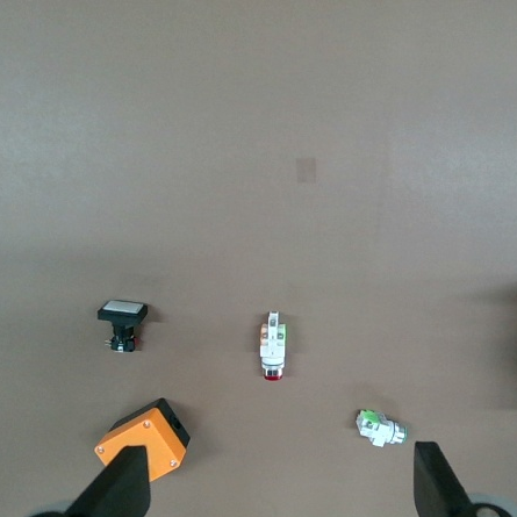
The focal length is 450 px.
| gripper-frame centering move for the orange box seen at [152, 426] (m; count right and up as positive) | [-0.178, -0.137] |
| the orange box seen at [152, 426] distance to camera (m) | 0.527 |
